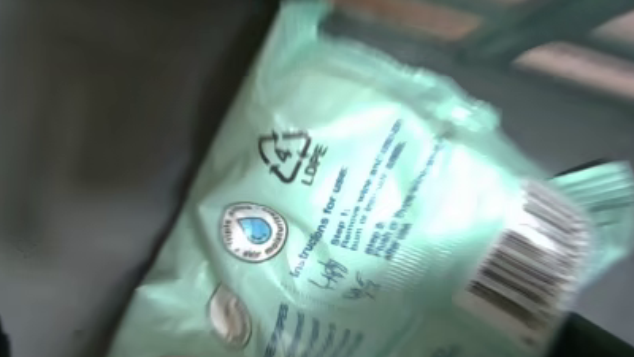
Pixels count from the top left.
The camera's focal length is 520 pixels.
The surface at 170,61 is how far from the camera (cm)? roughly 11.0 cm
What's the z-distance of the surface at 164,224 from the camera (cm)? roughly 11.5 cm
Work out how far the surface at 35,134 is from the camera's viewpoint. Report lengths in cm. roughly 11.0 cm
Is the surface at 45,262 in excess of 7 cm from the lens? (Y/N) Y
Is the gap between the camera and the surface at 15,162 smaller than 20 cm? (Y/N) Y
